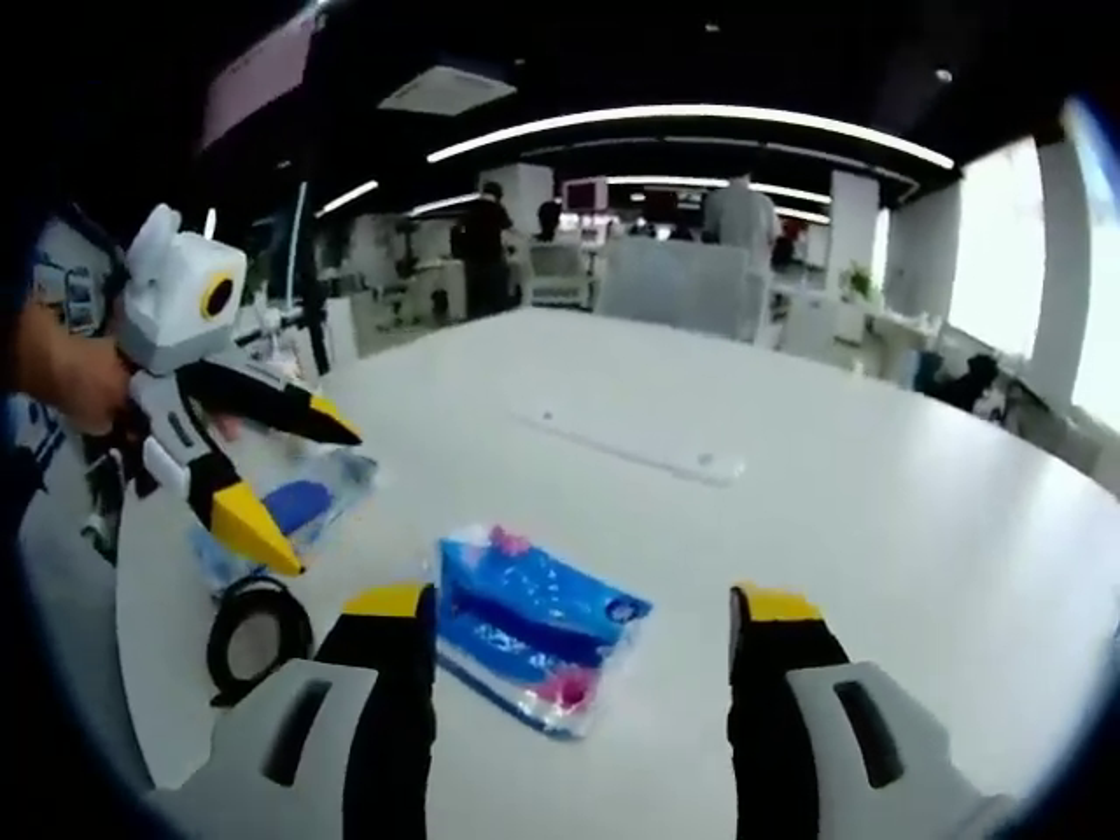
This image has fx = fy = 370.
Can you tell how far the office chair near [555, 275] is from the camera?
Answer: 2.772 metres
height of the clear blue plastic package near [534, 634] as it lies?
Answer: 0.037 metres
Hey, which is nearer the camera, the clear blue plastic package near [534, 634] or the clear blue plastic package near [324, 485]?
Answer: the clear blue plastic package near [534, 634]
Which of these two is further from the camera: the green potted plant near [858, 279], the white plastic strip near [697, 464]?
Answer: the green potted plant
